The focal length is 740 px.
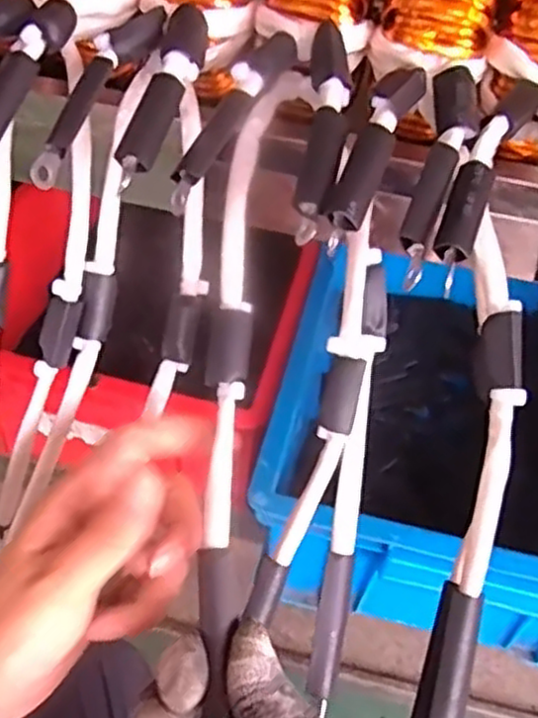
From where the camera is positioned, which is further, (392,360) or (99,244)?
(392,360)

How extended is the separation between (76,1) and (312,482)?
0.788ft

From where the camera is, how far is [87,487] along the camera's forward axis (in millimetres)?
301

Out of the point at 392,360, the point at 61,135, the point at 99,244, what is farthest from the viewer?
the point at 392,360

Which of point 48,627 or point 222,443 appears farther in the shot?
point 222,443

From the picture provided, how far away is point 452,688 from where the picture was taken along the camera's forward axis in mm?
293

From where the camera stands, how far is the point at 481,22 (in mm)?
322

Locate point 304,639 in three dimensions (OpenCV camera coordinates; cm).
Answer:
(4.9, 39.0, 102.0)

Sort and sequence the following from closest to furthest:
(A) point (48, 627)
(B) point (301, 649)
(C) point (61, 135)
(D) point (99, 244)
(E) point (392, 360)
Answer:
(A) point (48, 627)
(C) point (61, 135)
(D) point (99, 244)
(E) point (392, 360)
(B) point (301, 649)

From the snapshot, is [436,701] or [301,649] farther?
[301,649]

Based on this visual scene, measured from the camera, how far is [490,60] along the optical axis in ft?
1.061

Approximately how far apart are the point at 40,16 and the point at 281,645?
886mm

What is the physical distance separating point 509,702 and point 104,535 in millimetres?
908

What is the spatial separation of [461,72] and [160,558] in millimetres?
232

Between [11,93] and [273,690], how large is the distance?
9.76 inches

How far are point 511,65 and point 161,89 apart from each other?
151 mm

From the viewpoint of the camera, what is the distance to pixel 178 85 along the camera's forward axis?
11.99 inches

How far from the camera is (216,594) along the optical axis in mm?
281

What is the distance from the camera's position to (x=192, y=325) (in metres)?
0.347

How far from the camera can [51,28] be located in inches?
12.22

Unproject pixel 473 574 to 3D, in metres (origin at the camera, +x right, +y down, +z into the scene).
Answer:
(0.082, 0.087, 0.296)

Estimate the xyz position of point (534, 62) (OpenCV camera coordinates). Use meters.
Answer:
(0.114, -0.127, 0.316)

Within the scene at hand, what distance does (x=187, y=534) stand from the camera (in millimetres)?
300
